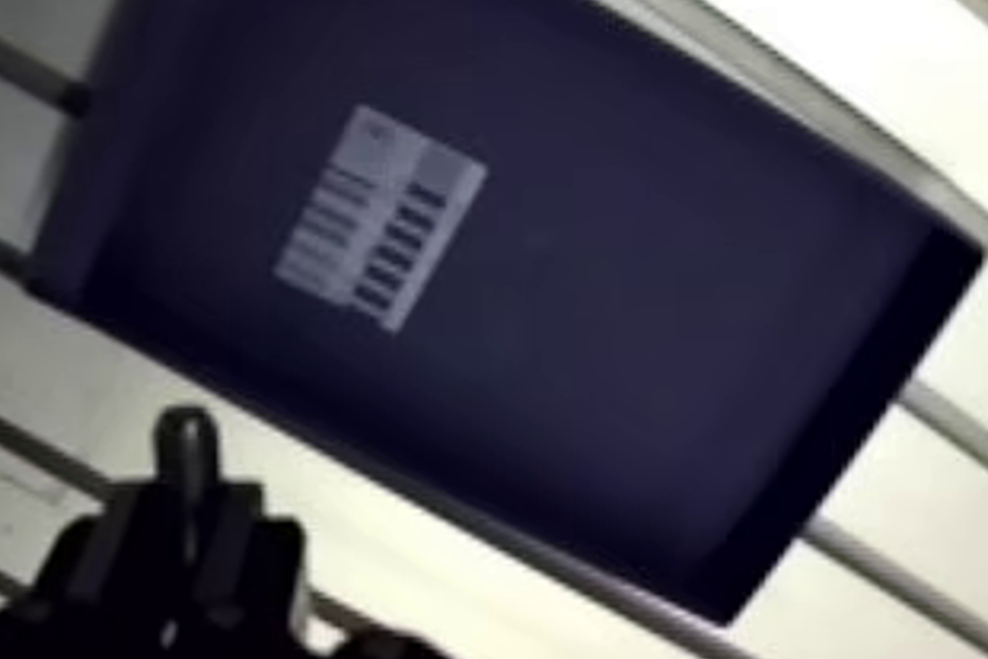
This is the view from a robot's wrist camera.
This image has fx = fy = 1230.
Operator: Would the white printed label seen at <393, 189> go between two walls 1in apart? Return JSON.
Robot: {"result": false}
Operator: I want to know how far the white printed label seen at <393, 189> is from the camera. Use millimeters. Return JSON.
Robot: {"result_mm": 303}
